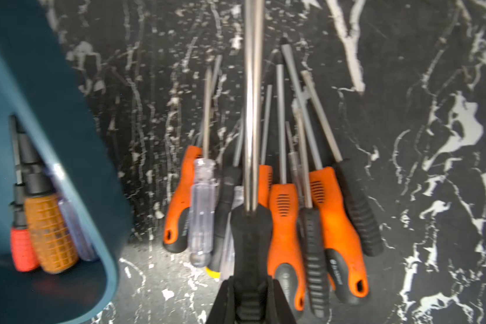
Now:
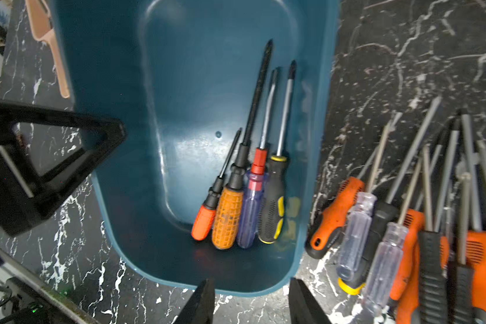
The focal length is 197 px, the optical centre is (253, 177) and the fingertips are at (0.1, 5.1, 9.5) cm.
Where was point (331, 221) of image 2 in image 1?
[177, 203]
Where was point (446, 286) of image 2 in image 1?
[299, 236]
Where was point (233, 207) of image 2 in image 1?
[44, 216]
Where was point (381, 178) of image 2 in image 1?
[227, 138]
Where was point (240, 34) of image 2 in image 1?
out of view
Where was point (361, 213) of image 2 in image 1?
[201, 184]
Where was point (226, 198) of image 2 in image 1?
[28, 209]
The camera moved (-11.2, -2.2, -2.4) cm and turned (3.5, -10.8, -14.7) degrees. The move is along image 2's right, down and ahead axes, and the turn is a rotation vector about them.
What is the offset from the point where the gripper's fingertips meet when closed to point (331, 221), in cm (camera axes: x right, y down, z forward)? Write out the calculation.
Match in image 1: (177, 203)
Lens distortion: small
Without the rotation = (177, 203) rotated by (-3.5, 10.8, 14.7) degrees = (211, 199)
Disparity in x = 211 - 331 = -120 px
Pixels from centre = 211 - 253 = -42 px
Depth = (focal length · move right - pixels from centre · move ahead) / disparity = (197 · (-11.2) - (-42) · (-2.4)) / (-120) = (-2206.4 - 100.8) / (-120) = -2307.2 / (-120) = 19.2 cm
Right of the camera ≈ 7.7 cm
Down from the camera ≈ 4.0 cm
Offset = (right, down, depth) - fingertips = (7.7, 4.0, 19.2) - (0.1, 5.1, 9.5) = (7.6, -1.1, 9.7) cm
Between the fingers? no
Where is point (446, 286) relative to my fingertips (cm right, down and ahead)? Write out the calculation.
Match in image 1: (299, 236)
Lens distortion: small
Without the rotation = (299, 236) rotated by (-3.5, 10.8, 14.7) degrees = (322, 269)
Disparity in x = 322 - 446 = -124 px
Pixels from centre = 322 - 253 = 69 px
Depth = (focal length · move right - pixels from centre · move ahead) / disparity = (197 · (-11.2) - 69 · (-2.4)) / (-124) = (-2206.4 - (-165.6)) / (-124) = -2040.8 / (-124) = 16.5 cm
Right of the camera ≈ 16.3 cm
Down from the camera ≈ 8.5 cm
Offset = (right, down, depth) - fingertips = (16.3, 8.5, 16.5) - (0.1, 5.1, 9.5) = (16.2, 3.4, 7.0) cm
Between the fingers? no
